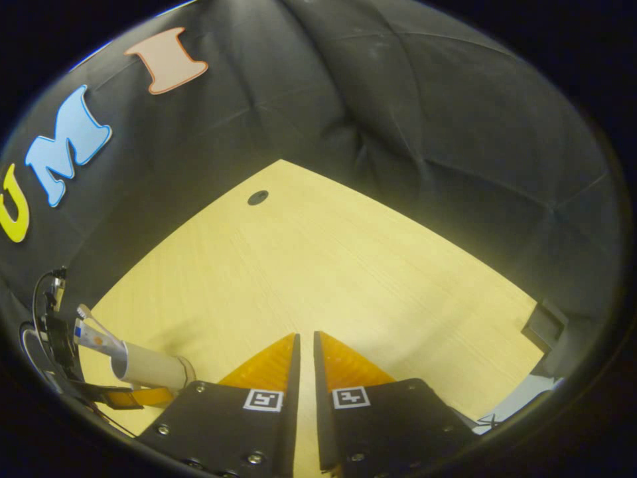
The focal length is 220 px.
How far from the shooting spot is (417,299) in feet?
0.746

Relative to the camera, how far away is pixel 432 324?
0.198m

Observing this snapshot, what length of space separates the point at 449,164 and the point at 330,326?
43.7cm

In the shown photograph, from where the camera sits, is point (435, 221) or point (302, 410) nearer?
point (302, 410)

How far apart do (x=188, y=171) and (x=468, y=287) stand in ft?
2.179

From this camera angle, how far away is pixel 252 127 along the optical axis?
1.731 feet

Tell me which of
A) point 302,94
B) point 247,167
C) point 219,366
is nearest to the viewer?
point 219,366

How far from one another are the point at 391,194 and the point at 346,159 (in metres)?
0.190

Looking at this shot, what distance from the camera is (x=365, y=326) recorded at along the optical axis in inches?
8.84

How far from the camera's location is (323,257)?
31.9 centimetres

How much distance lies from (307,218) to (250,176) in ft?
1.139

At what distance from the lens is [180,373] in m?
0.205

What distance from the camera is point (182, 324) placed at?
306mm

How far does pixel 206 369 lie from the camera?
0.226 m

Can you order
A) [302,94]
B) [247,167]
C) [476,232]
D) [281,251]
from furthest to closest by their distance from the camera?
[247,167] > [302,94] > [476,232] > [281,251]

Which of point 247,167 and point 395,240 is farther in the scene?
point 247,167

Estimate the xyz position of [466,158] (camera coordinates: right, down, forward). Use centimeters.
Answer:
(30.4, -19.3, 34.3)

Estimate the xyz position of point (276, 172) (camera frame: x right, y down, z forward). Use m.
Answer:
(-0.114, -0.215, 0.588)

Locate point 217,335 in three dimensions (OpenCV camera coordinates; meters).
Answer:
(-0.149, 0.161, 0.271)

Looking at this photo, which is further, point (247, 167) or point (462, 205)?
point (247, 167)

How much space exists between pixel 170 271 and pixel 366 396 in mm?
527

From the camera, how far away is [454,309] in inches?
7.88

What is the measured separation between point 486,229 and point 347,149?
1.540ft
